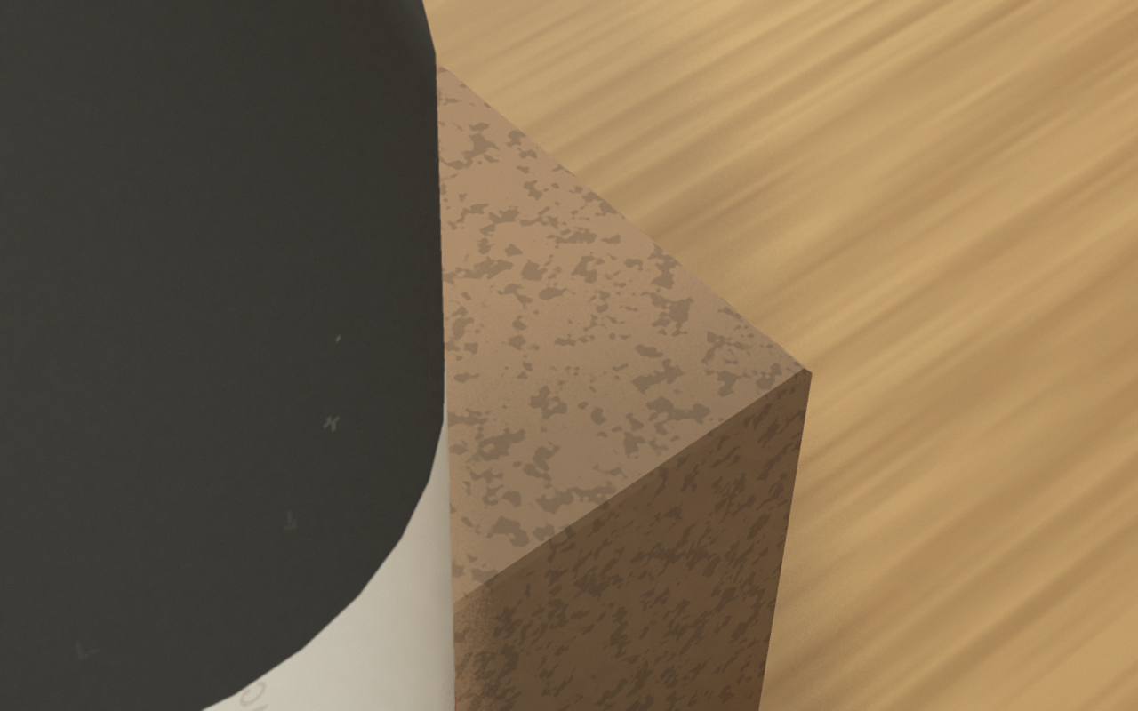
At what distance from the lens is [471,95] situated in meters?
0.317

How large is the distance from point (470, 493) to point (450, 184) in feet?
0.175

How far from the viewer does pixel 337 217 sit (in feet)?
0.506

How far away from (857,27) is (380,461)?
12.01 inches

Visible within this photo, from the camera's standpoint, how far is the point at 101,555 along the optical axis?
155 mm

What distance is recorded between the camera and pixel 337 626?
0.181 meters

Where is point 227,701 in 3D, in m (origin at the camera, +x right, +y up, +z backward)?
(-0.027, -0.027, -0.175)

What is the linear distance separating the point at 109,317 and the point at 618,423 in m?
0.139

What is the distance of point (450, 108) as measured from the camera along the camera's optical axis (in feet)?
1.034

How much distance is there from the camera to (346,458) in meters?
0.168

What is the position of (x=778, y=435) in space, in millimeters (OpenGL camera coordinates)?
(27, -10, -290)

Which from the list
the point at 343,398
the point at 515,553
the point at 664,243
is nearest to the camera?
the point at 343,398

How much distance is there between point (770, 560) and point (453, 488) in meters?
0.061

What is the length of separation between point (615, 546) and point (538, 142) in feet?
0.564

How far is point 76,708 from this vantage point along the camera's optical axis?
0.547 ft

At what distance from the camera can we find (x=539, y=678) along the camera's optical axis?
28.5 centimetres

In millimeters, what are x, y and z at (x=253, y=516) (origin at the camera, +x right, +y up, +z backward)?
(-23, -12, -162)

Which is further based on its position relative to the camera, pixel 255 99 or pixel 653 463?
pixel 653 463

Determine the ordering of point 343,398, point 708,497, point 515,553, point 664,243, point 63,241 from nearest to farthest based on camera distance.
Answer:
point 63,241 → point 343,398 → point 515,553 → point 708,497 → point 664,243

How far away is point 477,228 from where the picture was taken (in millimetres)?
300

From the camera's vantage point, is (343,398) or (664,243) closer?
(343,398)

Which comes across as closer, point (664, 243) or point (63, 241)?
point (63, 241)

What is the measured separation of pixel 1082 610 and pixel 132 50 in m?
0.259
